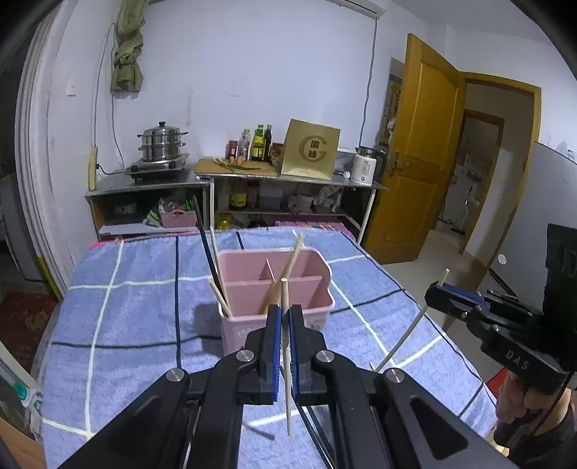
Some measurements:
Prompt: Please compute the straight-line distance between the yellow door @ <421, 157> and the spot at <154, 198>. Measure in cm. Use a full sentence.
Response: Going straight from the yellow door @ <421, 157> to the spot at <154, 198> covers 188cm.

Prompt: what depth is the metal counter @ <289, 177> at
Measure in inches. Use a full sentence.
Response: The metal counter @ <289, 177> appears at a camera distance of 47in.

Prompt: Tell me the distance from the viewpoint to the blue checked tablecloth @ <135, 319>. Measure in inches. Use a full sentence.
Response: The camera sees the blue checked tablecloth @ <135, 319> at a depth of 12in.

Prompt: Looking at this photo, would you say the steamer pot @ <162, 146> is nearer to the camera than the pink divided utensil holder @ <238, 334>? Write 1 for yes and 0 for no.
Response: 0

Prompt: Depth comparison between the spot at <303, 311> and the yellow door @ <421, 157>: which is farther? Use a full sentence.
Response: Comparing how far the spot at <303, 311> and the yellow door @ <421, 157> are from the camera, the farther is the yellow door @ <421, 157>.

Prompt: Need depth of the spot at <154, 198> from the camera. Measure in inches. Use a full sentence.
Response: From the viewpoint of this photo, the spot at <154, 198> is 46in away.

